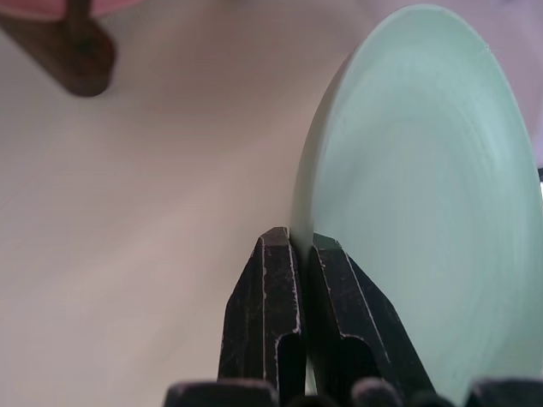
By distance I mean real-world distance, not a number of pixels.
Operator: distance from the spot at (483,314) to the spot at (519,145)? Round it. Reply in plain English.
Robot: About 4 in apart.
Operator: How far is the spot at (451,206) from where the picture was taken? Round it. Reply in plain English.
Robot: It's roughly 7 in from the lens.
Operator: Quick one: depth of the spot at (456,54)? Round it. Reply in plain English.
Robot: Around 6 in.
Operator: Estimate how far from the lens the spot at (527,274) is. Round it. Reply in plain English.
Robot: Around 7 in.
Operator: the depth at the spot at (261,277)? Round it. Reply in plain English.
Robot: Estimated at 3 in.
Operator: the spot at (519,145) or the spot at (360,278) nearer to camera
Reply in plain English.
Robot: Closer: the spot at (360,278)
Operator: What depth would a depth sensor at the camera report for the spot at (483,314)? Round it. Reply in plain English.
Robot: Depth: 7 in.
